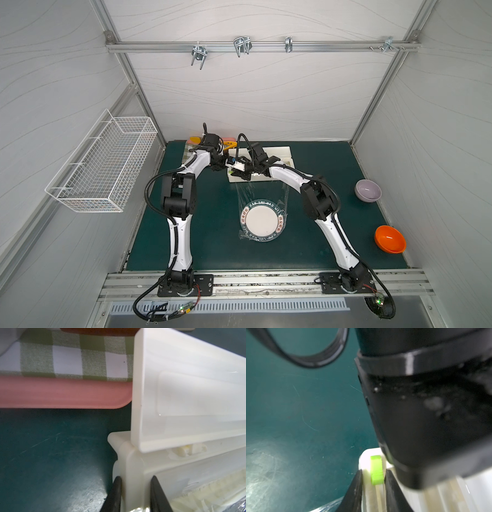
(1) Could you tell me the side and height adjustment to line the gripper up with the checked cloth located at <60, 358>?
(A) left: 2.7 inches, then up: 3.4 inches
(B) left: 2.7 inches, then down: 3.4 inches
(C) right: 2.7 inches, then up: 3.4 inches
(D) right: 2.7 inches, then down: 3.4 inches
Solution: A
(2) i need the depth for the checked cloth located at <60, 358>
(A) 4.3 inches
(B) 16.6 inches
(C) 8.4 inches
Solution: A
